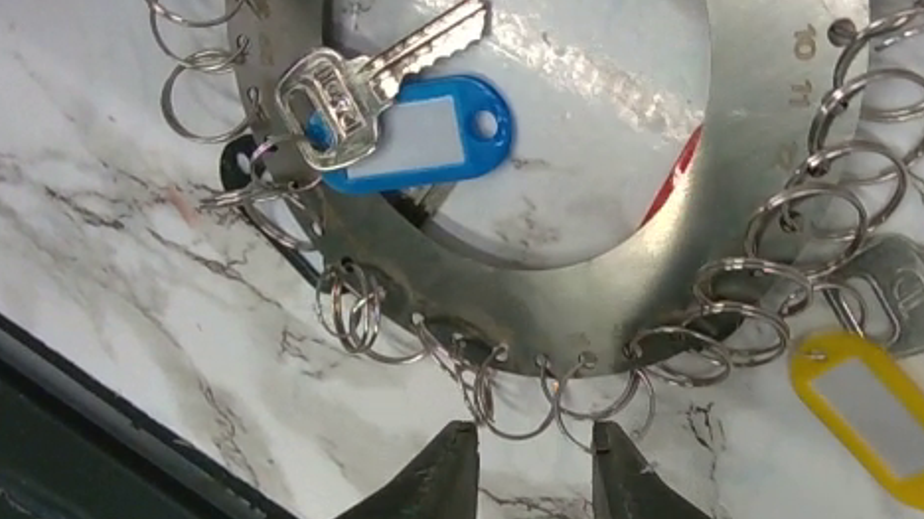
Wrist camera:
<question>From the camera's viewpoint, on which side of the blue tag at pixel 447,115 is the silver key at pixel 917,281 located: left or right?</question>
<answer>right</answer>
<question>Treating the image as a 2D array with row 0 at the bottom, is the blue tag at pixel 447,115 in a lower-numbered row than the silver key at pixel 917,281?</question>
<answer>no</answer>
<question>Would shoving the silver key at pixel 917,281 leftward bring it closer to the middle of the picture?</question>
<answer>yes</answer>
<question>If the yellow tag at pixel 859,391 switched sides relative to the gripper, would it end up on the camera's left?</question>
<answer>yes</answer>
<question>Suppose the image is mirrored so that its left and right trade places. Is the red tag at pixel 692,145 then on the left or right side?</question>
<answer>left</answer>
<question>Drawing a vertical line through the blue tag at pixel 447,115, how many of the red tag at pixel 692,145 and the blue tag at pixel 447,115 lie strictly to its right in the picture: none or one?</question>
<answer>one</answer>
